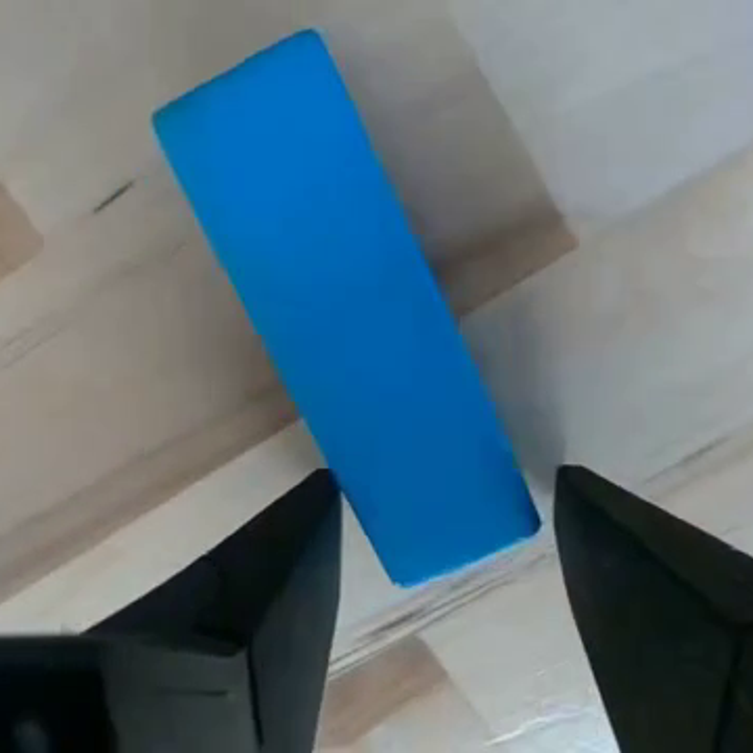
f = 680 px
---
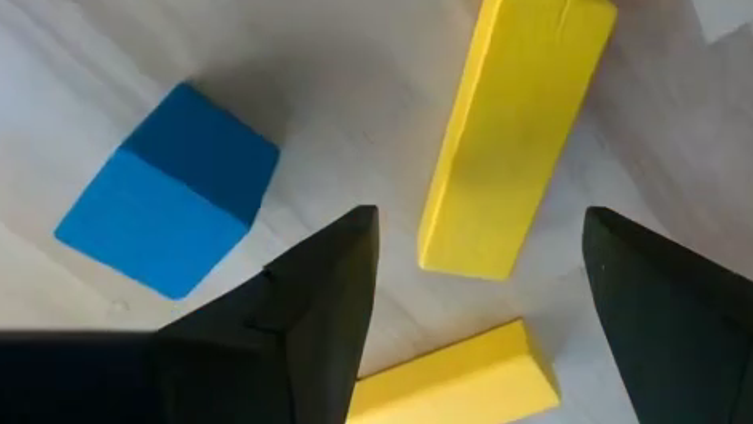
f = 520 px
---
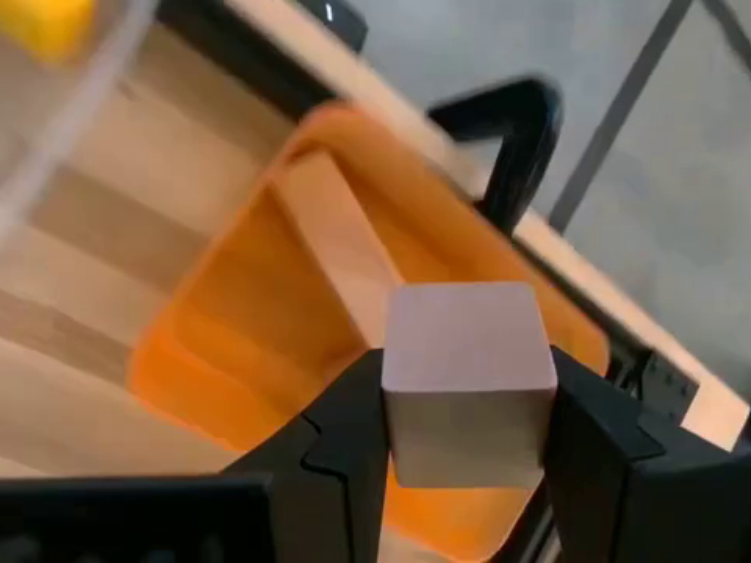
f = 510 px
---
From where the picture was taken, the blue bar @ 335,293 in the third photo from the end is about 8.7 centimeters away.
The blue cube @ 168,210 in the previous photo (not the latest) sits 10.2 centimeters from the camera.
